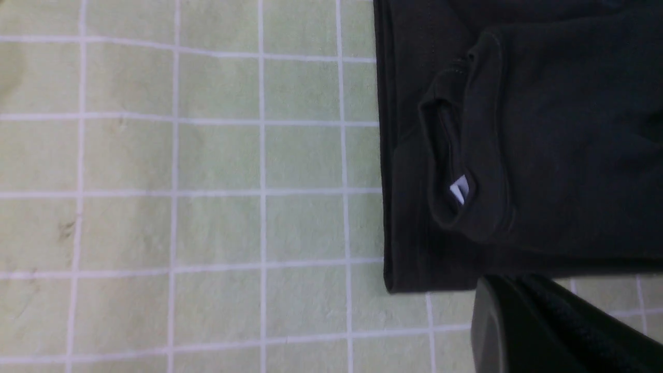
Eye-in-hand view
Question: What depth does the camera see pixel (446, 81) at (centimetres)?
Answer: ~28.1 centimetres

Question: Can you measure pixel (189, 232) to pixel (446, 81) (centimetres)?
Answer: ~17.2 centimetres

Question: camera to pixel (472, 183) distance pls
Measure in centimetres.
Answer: ~27.4 centimetres

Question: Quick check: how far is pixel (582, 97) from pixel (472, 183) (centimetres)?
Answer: ~7.7 centimetres

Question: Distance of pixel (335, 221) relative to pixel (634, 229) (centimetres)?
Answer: ~16.0 centimetres

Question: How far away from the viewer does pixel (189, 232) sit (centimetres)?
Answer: ~25.4 centimetres

